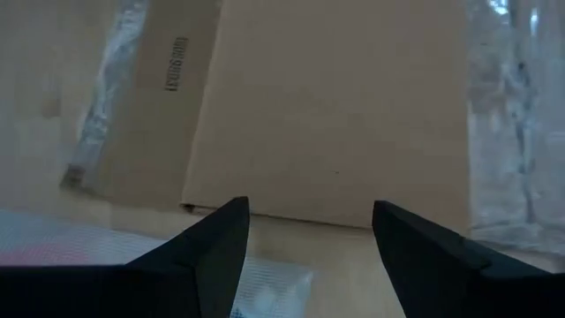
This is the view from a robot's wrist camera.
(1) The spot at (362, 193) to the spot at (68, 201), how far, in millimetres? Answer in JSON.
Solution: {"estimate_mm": 280}
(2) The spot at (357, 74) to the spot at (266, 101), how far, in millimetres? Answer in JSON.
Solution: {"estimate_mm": 47}
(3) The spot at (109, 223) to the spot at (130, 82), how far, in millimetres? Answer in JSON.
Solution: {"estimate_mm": 147}
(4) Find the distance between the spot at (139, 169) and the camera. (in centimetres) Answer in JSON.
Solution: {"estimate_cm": 28.6}
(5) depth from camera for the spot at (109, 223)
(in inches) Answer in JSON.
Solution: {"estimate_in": 10.6}
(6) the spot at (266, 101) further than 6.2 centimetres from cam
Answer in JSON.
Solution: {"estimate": true}
